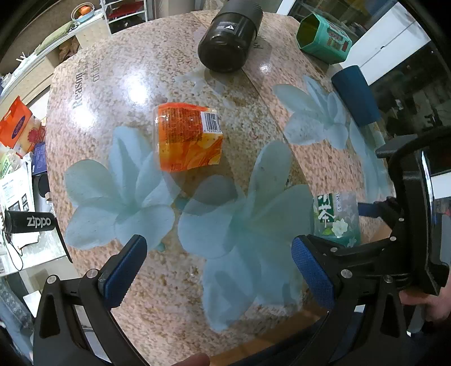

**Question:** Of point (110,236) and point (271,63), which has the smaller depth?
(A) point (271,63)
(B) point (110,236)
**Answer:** (B)

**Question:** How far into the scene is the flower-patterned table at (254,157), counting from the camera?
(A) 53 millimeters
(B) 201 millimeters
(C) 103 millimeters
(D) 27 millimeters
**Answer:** (B)

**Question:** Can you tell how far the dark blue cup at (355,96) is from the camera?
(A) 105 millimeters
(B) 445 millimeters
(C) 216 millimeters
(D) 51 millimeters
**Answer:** (C)

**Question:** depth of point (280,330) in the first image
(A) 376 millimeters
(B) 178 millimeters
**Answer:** (B)

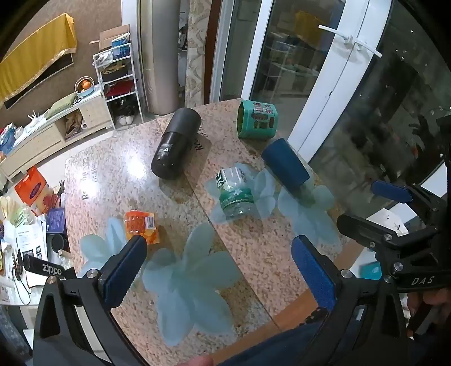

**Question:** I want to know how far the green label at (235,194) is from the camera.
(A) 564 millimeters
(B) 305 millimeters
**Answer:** (B)

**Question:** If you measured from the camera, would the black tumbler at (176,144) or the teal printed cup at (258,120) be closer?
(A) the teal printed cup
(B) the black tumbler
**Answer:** (B)

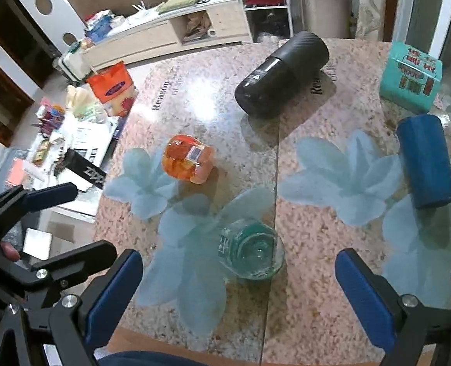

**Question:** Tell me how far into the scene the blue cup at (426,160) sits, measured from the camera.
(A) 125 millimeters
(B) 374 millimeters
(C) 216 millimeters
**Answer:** (C)

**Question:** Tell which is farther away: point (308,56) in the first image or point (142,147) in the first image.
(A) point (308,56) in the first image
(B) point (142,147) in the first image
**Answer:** (A)

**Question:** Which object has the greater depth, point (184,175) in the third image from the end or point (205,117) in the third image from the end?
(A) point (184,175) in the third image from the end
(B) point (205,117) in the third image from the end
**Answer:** (A)

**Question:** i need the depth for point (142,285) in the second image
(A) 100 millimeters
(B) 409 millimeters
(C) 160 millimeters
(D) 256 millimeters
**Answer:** (D)

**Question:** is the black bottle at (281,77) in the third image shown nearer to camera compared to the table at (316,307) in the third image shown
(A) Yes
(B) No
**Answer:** (B)

